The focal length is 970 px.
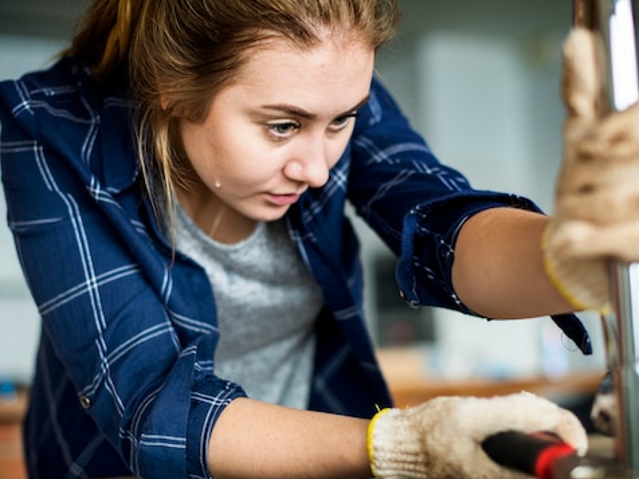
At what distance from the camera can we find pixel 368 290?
5949mm

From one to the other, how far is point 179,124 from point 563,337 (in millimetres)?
470

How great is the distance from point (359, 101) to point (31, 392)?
2.28 feet

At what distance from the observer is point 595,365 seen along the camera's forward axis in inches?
236

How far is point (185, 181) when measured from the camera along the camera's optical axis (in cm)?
111

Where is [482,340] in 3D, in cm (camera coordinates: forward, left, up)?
(567, -96, -59)

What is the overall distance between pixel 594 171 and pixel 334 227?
2.04 feet

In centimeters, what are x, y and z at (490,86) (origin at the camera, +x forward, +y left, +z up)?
(592, -105, 94)

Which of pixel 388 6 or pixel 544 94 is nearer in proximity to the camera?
pixel 388 6

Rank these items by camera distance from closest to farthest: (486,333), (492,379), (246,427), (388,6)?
1. (246,427)
2. (388,6)
3. (492,379)
4. (486,333)

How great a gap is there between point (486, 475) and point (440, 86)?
515cm

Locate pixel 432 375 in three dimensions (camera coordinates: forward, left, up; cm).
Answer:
(397, -47, -56)

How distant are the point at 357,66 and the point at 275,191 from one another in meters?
0.15

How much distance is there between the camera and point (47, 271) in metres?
0.96

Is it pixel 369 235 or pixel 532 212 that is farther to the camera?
pixel 369 235

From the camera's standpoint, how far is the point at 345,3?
96cm

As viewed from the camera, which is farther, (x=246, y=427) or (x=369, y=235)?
(x=369, y=235)

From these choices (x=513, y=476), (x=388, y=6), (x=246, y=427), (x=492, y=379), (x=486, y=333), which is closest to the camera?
(x=513, y=476)

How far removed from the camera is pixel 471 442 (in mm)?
687

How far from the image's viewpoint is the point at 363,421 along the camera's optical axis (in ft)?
2.59

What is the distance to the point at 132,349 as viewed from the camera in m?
0.91

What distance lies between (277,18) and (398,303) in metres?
4.90

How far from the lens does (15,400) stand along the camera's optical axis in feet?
9.67
